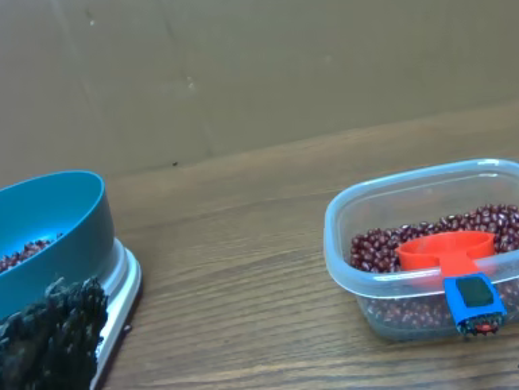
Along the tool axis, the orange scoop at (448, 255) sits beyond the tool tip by 13.7 cm.
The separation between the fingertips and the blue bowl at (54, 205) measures 42.6 cm.
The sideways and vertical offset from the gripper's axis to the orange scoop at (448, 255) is 7.3 cm right and 9.6 cm down.
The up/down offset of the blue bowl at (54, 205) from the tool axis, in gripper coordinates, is 16.1 cm down.
